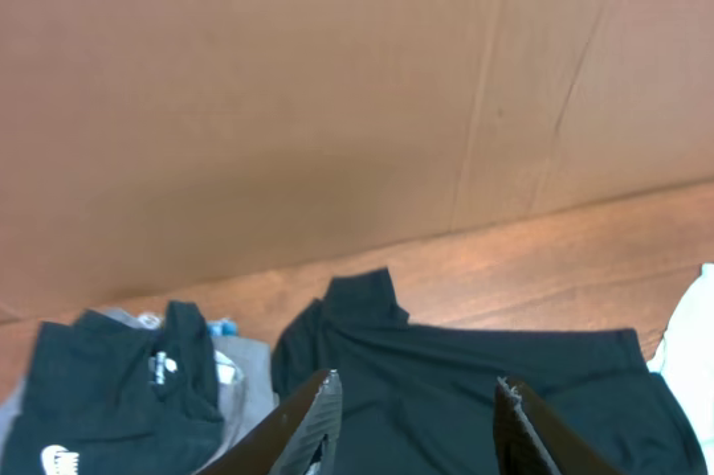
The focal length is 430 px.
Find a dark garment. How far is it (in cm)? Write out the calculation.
Location: (420, 371)
Opposite edges: (272, 373), (649, 373)
Size in pixels = 649 − 272 = 377 px
True size ≈ 54.0 cm
Distance = focal length × true size / size in pixels = 430 × 54.0 / 377 = 61.6 cm
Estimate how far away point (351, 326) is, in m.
0.640
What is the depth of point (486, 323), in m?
0.664
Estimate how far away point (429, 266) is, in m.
0.722
